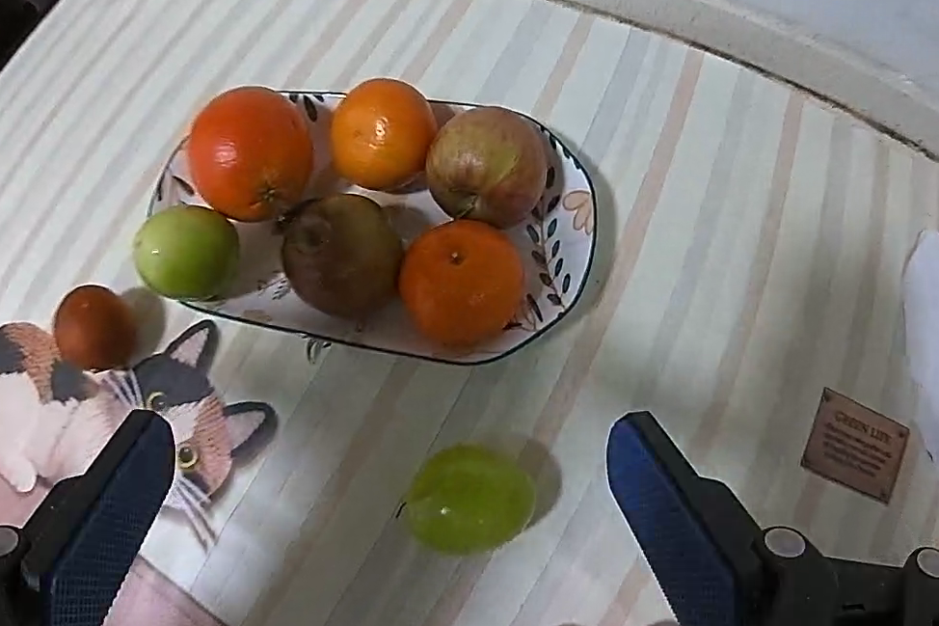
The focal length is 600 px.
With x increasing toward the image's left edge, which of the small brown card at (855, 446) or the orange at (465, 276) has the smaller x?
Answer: the small brown card
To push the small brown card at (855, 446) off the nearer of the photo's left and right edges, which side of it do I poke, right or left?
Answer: left
